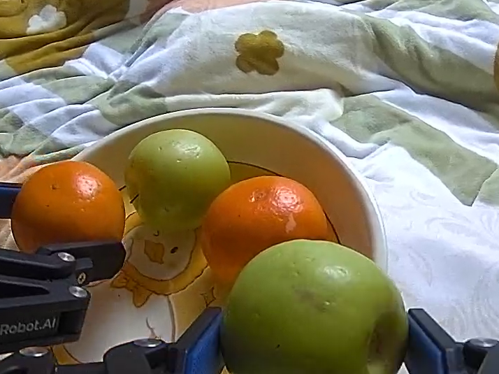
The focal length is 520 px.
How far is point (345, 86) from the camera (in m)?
0.616
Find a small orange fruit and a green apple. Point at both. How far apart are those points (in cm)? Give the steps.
Small orange fruit: at (69, 202), depth: about 21.3 cm
Green apple: at (314, 331), depth: about 10.9 cm
Gap in the image plane: about 11.0 cm
Depth gap = 21.3 - 10.9 = 10.4 cm
Straight-line distance = sqrt(gap in the image plane^2 + depth gap^2) = sqrt(11.0^2 + 10.4^2) = 15.1 cm
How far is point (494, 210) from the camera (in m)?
0.433
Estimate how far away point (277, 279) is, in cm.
11.6
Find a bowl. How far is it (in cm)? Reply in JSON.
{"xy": [163, 287], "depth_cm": 25.1}
